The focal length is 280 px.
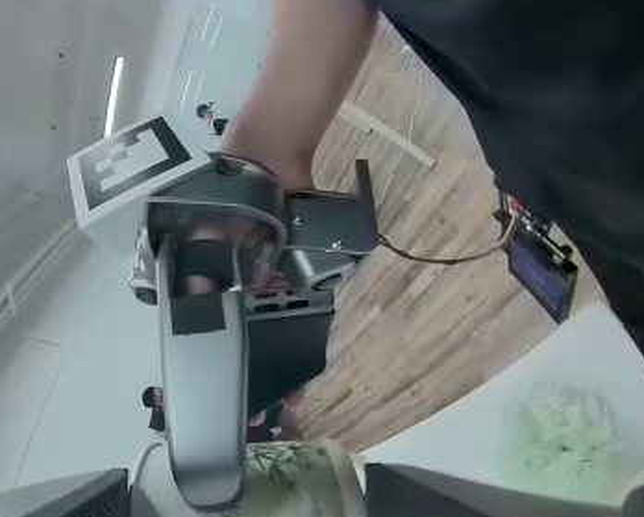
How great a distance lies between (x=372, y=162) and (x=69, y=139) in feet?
14.73

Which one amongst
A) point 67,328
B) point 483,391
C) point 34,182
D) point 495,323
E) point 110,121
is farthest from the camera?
point 110,121

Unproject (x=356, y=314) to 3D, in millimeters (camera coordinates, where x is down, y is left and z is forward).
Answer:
(386, -251, 2010)

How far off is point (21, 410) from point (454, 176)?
3.62 metres

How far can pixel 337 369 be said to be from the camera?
1.94m

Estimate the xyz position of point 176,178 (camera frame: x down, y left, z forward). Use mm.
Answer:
(-34, 55, 103)

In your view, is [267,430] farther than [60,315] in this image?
No

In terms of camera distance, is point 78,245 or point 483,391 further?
point 78,245

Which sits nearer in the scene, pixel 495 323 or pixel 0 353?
pixel 495 323

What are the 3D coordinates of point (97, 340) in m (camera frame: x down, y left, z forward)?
(0.746, 2.313, 2.199)

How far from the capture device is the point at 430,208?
1.75 meters

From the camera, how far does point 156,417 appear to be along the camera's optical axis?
1.78 meters

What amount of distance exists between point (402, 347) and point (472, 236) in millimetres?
685

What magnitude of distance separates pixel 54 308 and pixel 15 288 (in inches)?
24.40

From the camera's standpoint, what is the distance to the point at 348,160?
2884 mm

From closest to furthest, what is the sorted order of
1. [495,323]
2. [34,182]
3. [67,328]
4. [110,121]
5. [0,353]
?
[495,323] < [0,353] < [67,328] < [34,182] < [110,121]

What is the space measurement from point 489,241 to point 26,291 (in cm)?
367.8

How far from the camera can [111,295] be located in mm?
2782

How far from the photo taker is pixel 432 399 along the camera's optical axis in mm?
1256

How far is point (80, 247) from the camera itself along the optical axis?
123.83 inches

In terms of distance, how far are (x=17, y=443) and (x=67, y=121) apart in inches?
176.46

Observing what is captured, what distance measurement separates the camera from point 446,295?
4.720 feet

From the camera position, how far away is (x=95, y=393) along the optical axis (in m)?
1.75
